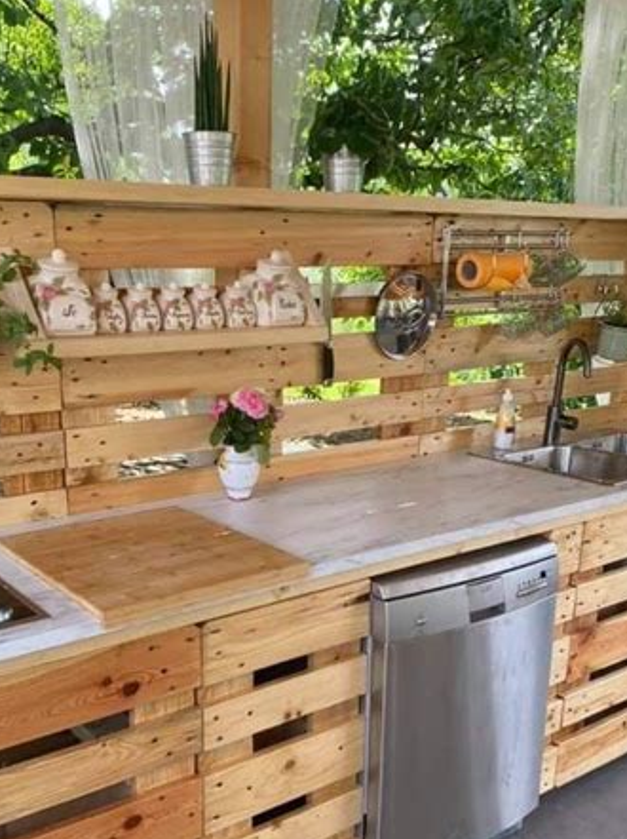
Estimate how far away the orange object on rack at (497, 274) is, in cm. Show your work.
Endpoints: (454, 272), (532, 272)
Physical size ≈ 23.2 cm
Apparent size = 532 - 454 = 78 px
Focal length ≈ 830 px
Depth = focal length · physical size / apparent size = 830 · 23.2 / 78 = 246.9 cm
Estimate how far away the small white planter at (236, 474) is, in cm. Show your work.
Endpoints: (232, 447), (232, 500)
Physical size ≈ 13.6 cm
Apparent size = 500 - 447 = 53 px
Depth = focal length · physical size / apparent size = 830 · 13.6 / 53 = 213.0 cm
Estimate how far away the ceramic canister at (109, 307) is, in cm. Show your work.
Endpoints: (108, 280), (113, 334)
Physical size ≈ 12.4 cm
Apparent size = √((113 - 108)² + (334 - 280)²) = 54 px
Depth = focal length · physical size / apparent size = 830 · 12.4 / 54 = 190.6 cm
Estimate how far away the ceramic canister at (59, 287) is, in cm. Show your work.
Endpoints: (54, 248), (82, 336)
Physical size ≈ 19.7 cm
Apparent size = √((82 - 54)² + (336 - 248)²) = 92 px
Depth = focal length · physical size / apparent size = 830 · 19.7 / 92 = 177.7 cm
